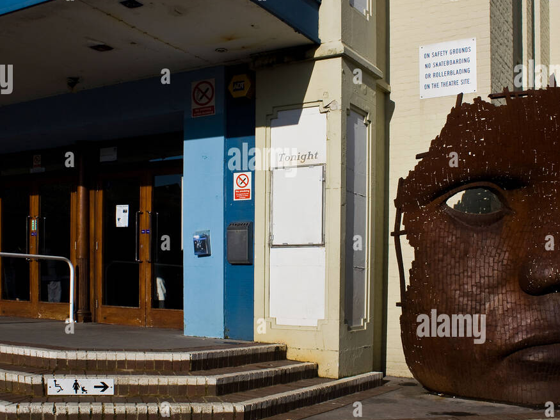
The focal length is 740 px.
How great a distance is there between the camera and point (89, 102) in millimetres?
9999

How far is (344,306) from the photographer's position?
8167 mm

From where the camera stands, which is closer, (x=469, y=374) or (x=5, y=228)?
(x=469, y=374)

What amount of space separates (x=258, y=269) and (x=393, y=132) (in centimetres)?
268

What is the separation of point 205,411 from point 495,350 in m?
2.75

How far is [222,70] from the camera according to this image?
8.87 m

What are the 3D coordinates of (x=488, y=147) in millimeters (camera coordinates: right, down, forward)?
(1937, -583, 6953)

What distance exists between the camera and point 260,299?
8402mm

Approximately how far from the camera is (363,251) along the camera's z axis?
28.7ft

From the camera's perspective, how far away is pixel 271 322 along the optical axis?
8349mm

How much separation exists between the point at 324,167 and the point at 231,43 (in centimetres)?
172

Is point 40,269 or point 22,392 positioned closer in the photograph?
point 22,392

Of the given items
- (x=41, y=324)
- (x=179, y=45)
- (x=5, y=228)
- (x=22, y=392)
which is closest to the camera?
(x=22, y=392)

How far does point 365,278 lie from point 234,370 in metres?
2.28

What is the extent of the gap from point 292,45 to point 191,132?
1671mm

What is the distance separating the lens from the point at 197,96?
9.02 m

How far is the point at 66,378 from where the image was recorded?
6222 mm

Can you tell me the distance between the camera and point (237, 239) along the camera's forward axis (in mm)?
8542

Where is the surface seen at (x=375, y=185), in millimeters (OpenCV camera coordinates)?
(1172, -296, 9159)

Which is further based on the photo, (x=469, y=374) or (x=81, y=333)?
(x=81, y=333)

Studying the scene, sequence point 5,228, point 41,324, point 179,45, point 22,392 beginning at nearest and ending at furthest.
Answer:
point 22,392 < point 179,45 < point 41,324 < point 5,228

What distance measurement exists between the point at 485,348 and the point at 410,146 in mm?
3276

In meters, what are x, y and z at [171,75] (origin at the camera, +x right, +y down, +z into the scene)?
(-1.36, -1.70, 9.27)
